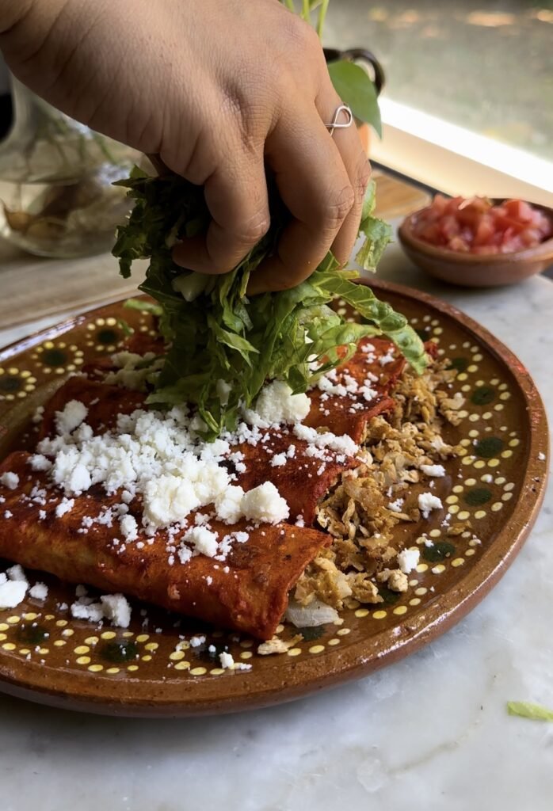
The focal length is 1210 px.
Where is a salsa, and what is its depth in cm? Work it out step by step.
Location: (481, 226)
Endpoints: (414, 222), (552, 227)
Size in the image = √((552 − 414)² + (227 − 222)²) = 138 px
Physical size ≈ 8.4 cm
Distance = focal length × physical size / size in the image = 1210 × 8.4 / 138 = 73.7 cm
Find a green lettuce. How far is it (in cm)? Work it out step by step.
Location: (242, 317)
Endpoints: (112, 252), (419, 371)
Size in the image = √((419 − 112)² + (371 − 252)²) = 329 px
Physical size ≈ 15.2 cm
Distance = focal length × physical size / size in the image = 1210 × 15.2 / 329 = 55.9 cm
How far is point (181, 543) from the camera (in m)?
0.509
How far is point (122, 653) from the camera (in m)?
0.481
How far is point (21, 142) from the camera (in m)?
0.794
